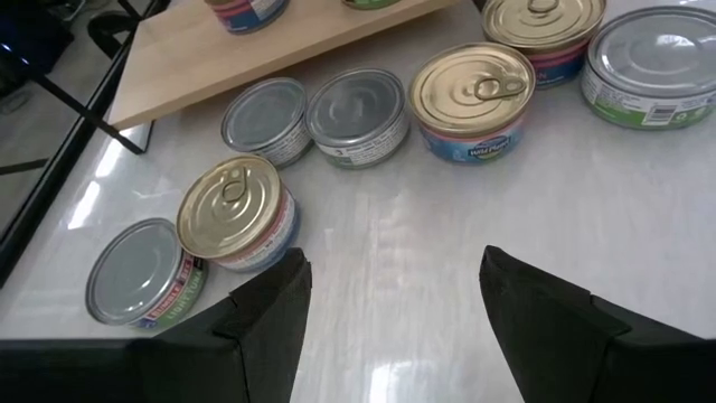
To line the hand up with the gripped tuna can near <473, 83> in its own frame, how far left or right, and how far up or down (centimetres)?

Move the gripper 7.0 centimetres to the right and 4.9 centimetres up.

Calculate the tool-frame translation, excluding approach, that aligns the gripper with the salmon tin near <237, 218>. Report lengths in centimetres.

To center the salmon tin near <237, 218> on the tool axis, the gripper moves 10.1 centimetres to the left and 4.5 centimetres down.

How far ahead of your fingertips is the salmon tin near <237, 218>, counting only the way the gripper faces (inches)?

The salmon tin near <237, 218>: 5.9 inches.

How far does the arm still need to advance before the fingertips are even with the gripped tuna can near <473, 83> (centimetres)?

17.6 centimetres.

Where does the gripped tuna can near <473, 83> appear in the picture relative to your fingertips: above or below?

In the picture, the gripped tuna can near <473, 83> is above the fingertips.

